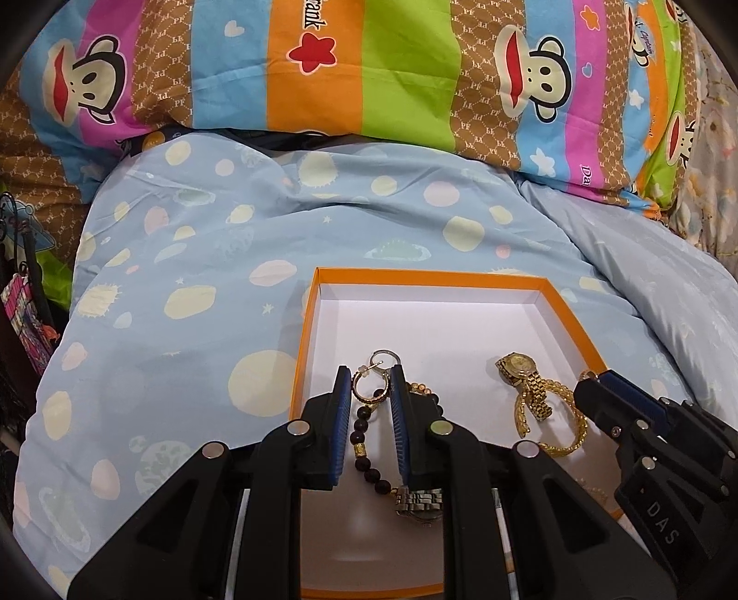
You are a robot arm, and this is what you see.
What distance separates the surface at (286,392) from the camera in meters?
0.161
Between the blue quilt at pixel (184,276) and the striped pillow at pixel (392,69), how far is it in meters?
0.389
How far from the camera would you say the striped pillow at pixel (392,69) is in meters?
0.315
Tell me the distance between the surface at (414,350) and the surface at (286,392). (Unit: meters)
0.091
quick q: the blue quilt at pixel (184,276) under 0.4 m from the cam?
Yes
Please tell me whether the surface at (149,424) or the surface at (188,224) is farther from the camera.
surface at (188,224)
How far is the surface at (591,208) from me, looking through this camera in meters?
0.432
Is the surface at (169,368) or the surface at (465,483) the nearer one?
surface at (465,483)
